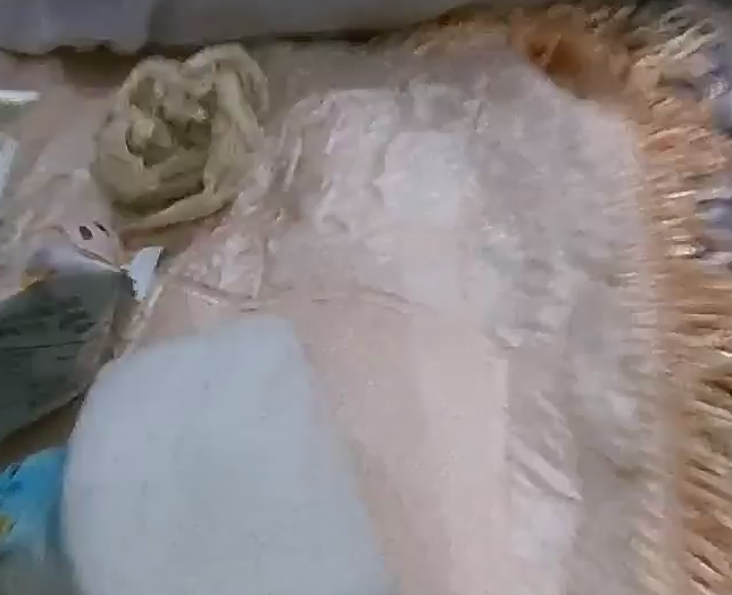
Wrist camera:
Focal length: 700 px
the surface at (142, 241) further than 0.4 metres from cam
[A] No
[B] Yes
[A] No
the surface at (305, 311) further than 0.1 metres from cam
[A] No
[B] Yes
[B] Yes
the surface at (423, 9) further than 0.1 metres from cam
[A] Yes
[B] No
[A] Yes
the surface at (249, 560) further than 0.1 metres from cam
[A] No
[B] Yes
[A] No
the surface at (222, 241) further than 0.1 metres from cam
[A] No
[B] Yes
[B] Yes
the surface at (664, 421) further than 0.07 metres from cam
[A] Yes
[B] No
[A] Yes
